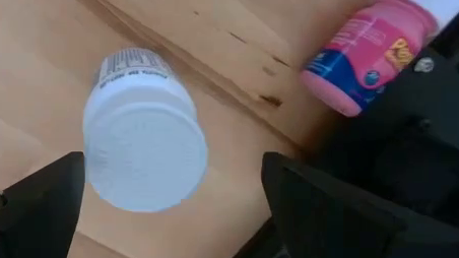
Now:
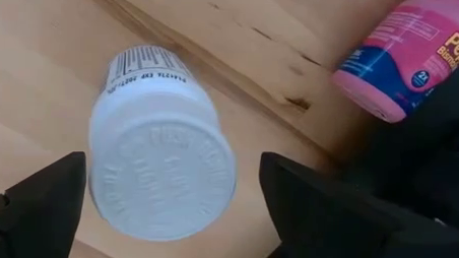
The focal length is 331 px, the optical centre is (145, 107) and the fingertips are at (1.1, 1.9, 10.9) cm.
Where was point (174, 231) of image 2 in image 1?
[155, 203]
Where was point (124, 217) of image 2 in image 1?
[114, 190]
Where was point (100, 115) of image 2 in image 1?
[92, 106]
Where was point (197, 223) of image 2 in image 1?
[176, 198]
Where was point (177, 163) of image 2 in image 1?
[159, 145]
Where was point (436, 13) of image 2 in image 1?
[384, 21]
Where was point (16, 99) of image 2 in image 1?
[16, 96]
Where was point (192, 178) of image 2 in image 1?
[171, 157]
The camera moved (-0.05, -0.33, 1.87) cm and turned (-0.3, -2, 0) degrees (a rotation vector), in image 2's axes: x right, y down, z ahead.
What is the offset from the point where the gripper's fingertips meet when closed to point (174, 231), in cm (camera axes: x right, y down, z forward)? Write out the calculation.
Same point in image 1: (155, 203)
Lens distortion: small
With the camera's turn undone = (155, 203) rotated by (0.3, 2, 0) degrees = (167, 201)
Disparity in y = 201 − 231 = -30 px
Pixels from centre = 201 − 107 = 94 px
Depth = (focal length × move down − pixels from centre × move ahead) / disparity = (331 × (-0.33) − 94 × 1.87) / (-30) = (-109.23 − 175.78) / (-30) = -285.01 / (-30) = 9.5 cm
Right of the camera = (x − centre x) × depth / focal length = (174 − 145) × 9.5 / 331 = 0.8 cm
Down from the camera = (y − centre y) × depth / focal length = (231 − 107) × 9.5 / 331 = 3.6 cm
From the fingertips = (right, down, depth) − fingertips = (0.8, 3.6, 9.5) − (1.1, 1.9, 10.9) = (-0.3, 1.7, -1.4) cm
Is that point where the fingertips would close? maybe
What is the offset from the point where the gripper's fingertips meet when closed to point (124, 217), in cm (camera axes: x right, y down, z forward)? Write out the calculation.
Same point in image 1: (114, 190)
Lens distortion: small
With the camera's turn undone = (114, 190) rotated by (0.3, 2, 0) degrees = (126, 188)
Disparity in y = 188 − 217 = -29 px
Pixels from centre = 188 − 107 = 81 px
Depth = (focal length × move down − pixels from centre × move ahead) / disparity = (331 × (-0.33) − 81 × 1.87) / (-29) = (-109.23 − 151.47) / (-29) = -260.7 / (-29) = 9.0 cm
Right of the camera = (x − centre x) × depth / focal length = (124 − 145) × 9.0 / 331 = -0.6 cm
Down from the camera = (y − centre y) × depth / focal length = (217 − 107) × 9.0 / 331 = 3.0 cm
From the fingertips = (right, down, depth) − fingertips = (-0.6, 3.0, 9.0) − (1.1, 1.9, 10.9) = (-1.7, 1.1, -1.9) cm
Is that point where the fingertips would close? yes
